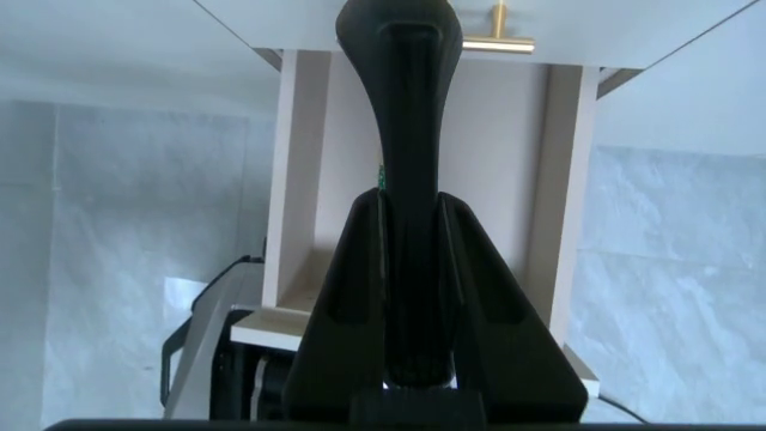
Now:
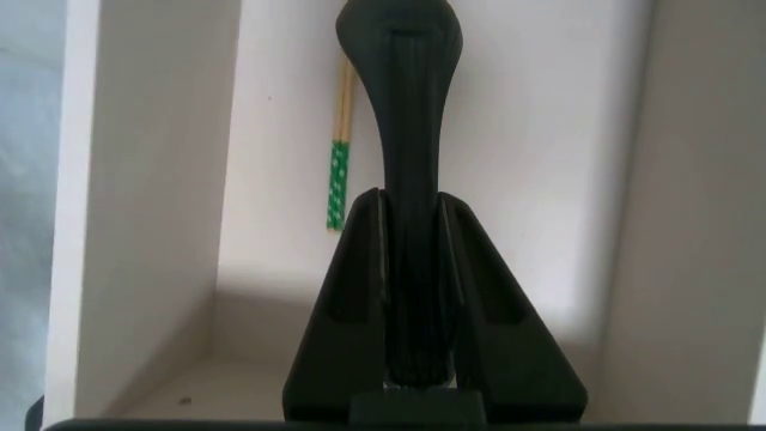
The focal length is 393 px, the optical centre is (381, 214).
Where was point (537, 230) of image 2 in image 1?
[493, 212]
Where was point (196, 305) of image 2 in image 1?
[305, 257]
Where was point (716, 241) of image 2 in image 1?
[559, 212]
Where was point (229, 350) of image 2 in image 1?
[320, 284]
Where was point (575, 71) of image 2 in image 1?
[510, 126]
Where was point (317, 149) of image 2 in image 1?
[371, 169]
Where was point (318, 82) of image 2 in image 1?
[371, 132]
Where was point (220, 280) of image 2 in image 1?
[316, 243]
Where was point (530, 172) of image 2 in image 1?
[488, 180]
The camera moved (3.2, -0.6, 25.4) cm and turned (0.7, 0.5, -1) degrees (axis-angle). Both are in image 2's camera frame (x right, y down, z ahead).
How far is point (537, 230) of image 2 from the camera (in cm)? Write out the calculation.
Same point in image 1: (493, 212)
Lens distortion: small
Without the rotation = (493, 212) rotated by (-0.7, -0.5, 1) degrees = (489, 219)
Parallax in x = 489 - 537 = -48 px
Pixels from centre = 489 - 381 = 108 px
Depth = (focal length × move right - pixels from centre × move ahead) / parallax = (393 × 3.2 - 108 × 25.4) / (-48) = (1257.6 - 2743.2) / (-48) = -1485.6 / (-48) = 30.9 cm
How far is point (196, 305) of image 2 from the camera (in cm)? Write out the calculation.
Same point in image 1: (305, 257)
Lens distortion: small
Without the rotation = (305, 257) rotated by (-0.7, -0.5, 1) degrees = (301, 261)
Parallax in x = 301 - 196 = 105 px
Pixels from centre = 301 - 381 = -80 px
Depth = (focal length × move right - pixels from centre × move ahead) / parallax = (393 × 3.2 - (-80) × 25.4) / 105 = (1257.6 - (-2032)) / 105 = 3289.6 / 105 = 31.3 cm
